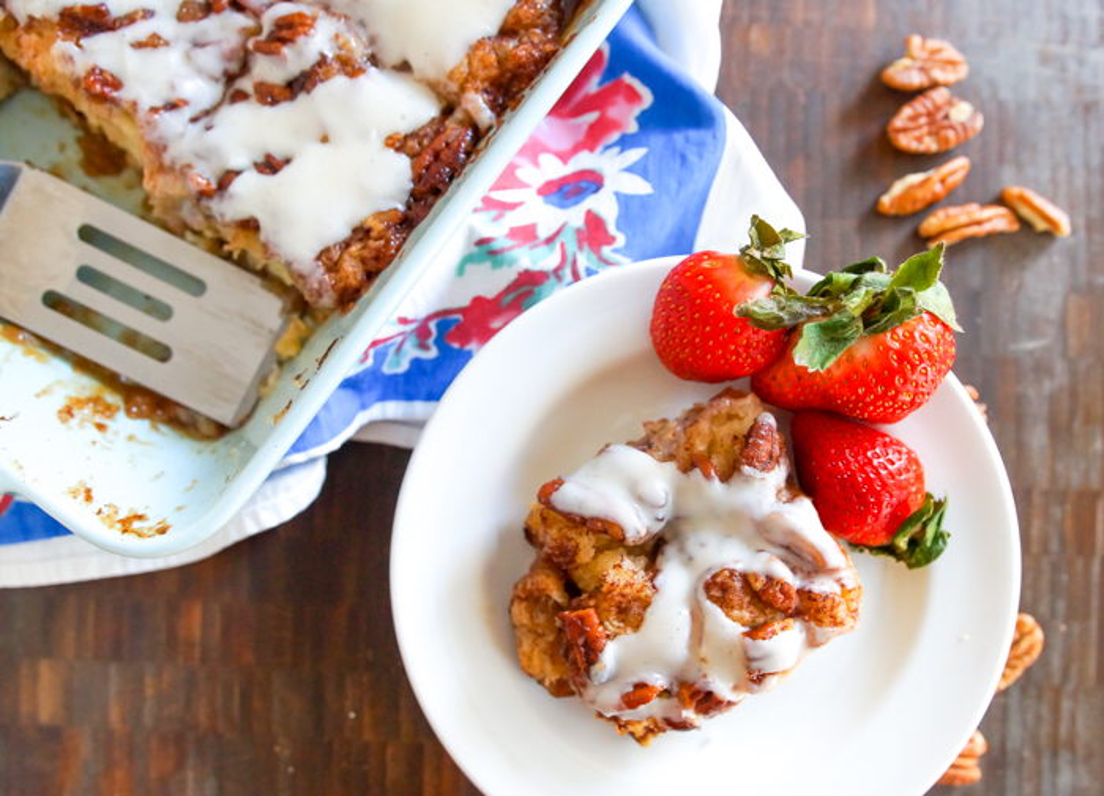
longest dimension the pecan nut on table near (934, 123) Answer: 2.8 cm.
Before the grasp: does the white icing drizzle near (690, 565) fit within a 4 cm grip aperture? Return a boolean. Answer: False
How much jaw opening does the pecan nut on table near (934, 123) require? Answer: 1.7 cm.
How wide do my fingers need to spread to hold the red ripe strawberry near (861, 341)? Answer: 3.7 cm.
